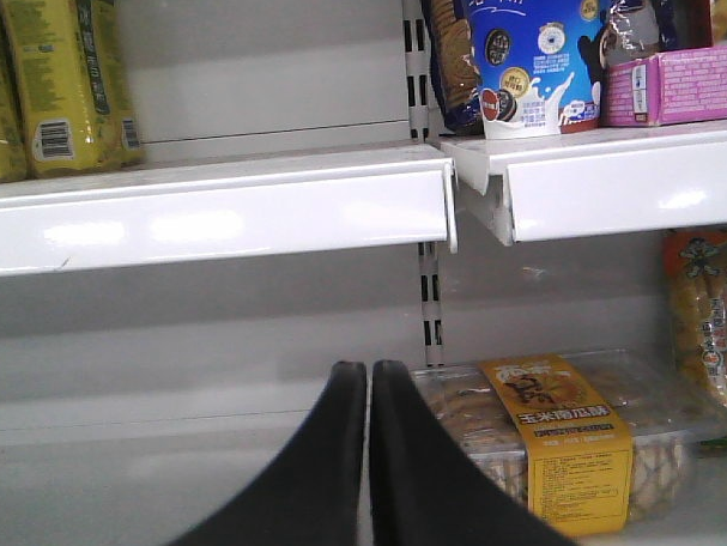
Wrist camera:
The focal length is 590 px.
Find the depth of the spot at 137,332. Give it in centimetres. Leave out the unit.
63.6
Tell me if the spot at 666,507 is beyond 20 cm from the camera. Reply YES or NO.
YES
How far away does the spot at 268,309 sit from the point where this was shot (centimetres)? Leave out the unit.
62.1
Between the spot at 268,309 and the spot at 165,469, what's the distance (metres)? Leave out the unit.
0.185
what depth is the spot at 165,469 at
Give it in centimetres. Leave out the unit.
59.7
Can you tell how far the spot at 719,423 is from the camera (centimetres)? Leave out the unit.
42.5
